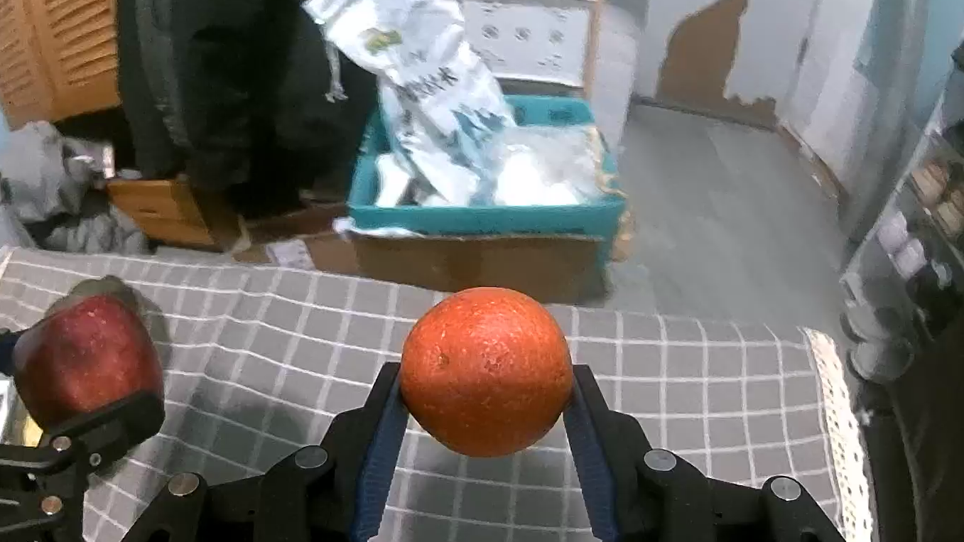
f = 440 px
For the large orange seen at 486,364, the width is 4.0 centimeters.
The large orange seen at 486,364 lies at roughly 9.4 centimeters from the camera.
